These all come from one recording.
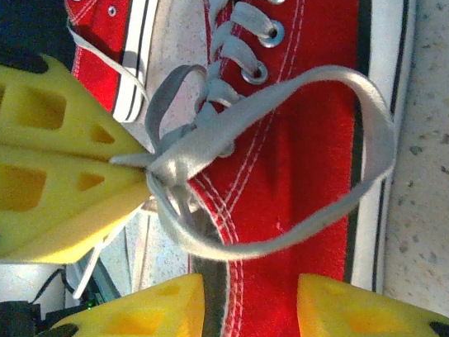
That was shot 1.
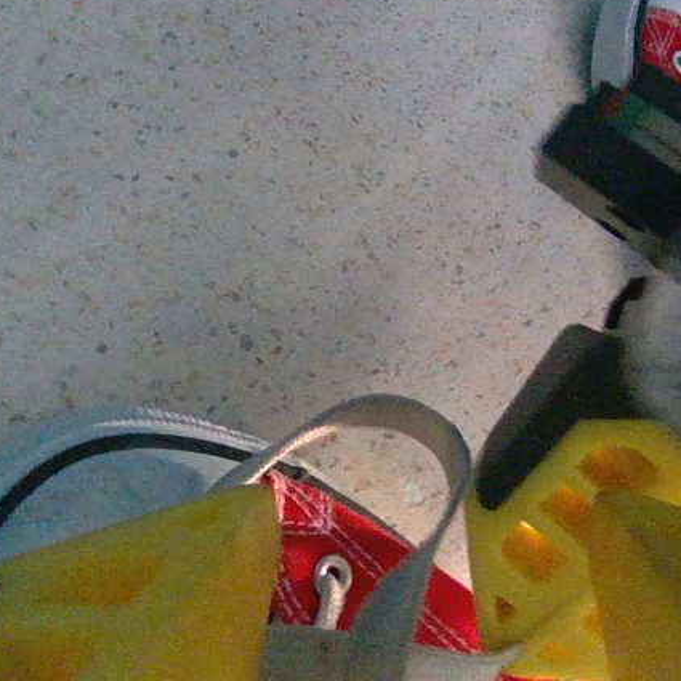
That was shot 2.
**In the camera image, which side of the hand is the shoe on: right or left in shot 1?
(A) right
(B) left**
B

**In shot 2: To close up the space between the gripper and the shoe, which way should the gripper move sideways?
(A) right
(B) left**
A

